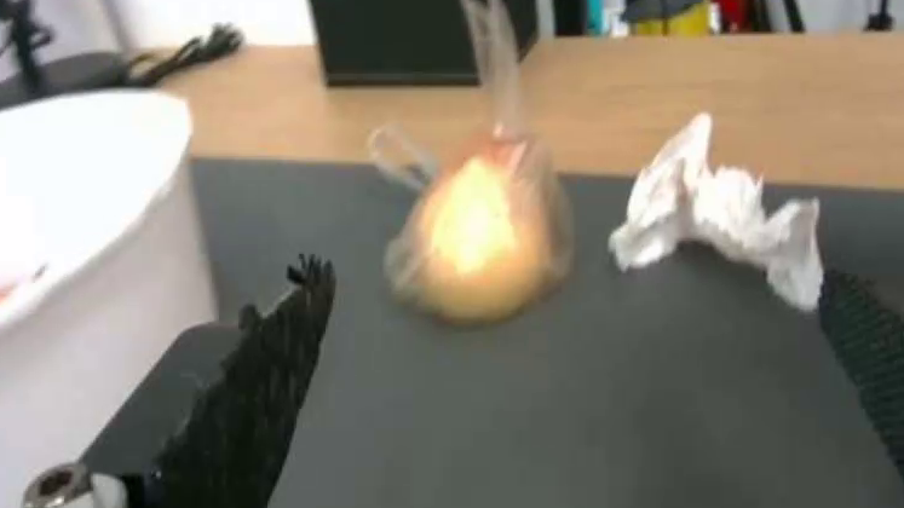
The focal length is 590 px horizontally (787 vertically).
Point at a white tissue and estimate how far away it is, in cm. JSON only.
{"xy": [684, 200], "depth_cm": 32.9}
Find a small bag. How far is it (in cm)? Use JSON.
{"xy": [482, 244], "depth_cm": 29.8}
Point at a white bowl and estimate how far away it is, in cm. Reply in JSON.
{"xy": [87, 190], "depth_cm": 34.1}
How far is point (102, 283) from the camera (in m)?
0.225
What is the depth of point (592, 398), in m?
0.272
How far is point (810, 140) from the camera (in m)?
0.419
